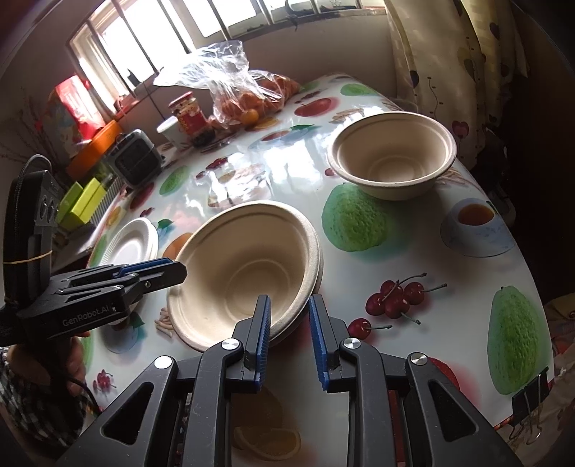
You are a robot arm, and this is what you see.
Q1. Estimate depth: pixel (459, 317).
A1. approximately 123 millimetres

Q2. distance camera pixel (213, 62)
A2. approximately 386 millimetres

Q3. I'm trying to figure out if pixel (284, 258) or pixel (143, 204) is closer to the camera. Which?
A3. pixel (284, 258)

Q4. how far away is pixel (350, 95) from the camera in this shot
A4. approximately 364 millimetres

Q5. Estimate the distance that separates pixel (447, 256) and pixel (459, 317).
A5. approximately 53 millimetres

Q6. Work out which of pixel (447, 256) and pixel (363, 396) is closer to the camera.
A6. pixel (363, 396)

Q7. Report the point-to-point distance between pixel (284, 258) and pixel (213, 62).
A7. approximately 533 millimetres

